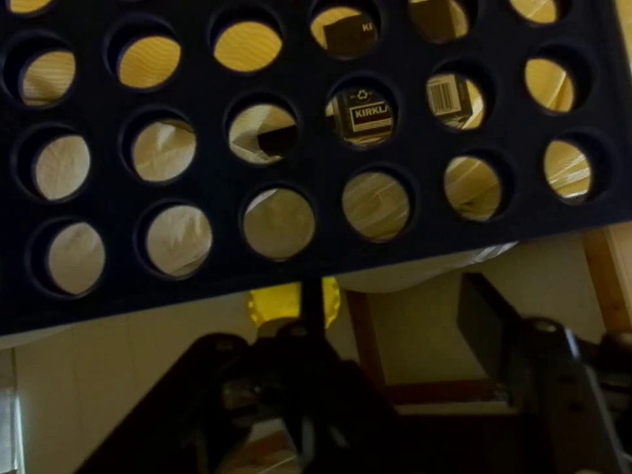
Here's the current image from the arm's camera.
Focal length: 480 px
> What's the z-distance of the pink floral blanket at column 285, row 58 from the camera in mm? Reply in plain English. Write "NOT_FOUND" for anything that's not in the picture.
NOT_FOUND
